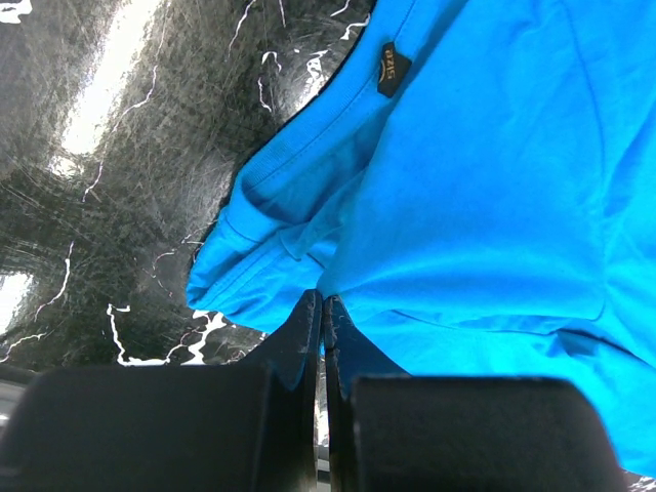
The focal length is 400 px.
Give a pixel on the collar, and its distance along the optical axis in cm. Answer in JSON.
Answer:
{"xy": [280, 154], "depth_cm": 17.4}

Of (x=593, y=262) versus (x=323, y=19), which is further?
(x=593, y=262)

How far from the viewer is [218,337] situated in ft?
0.756

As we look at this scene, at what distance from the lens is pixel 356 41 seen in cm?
15.9

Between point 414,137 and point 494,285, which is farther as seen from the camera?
point 494,285

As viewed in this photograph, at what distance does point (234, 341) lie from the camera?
23.4cm

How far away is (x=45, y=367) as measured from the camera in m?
0.218

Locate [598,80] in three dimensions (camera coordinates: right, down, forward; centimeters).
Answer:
(12.1, -7.6, 17.8)

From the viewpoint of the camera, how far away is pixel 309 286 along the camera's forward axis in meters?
0.201

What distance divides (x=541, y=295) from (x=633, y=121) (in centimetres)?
9.4

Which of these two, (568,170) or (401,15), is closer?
(401,15)

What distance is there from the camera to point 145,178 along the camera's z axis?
172 millimetres

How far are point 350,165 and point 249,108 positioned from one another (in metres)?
0.050

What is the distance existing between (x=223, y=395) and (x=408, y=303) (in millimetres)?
174

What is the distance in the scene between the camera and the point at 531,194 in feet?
0.639

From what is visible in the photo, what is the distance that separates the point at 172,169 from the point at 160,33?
2.08 inches

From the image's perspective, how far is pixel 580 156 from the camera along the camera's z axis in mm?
193

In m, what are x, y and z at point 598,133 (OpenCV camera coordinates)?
(0.129, -0.056, 0.190)
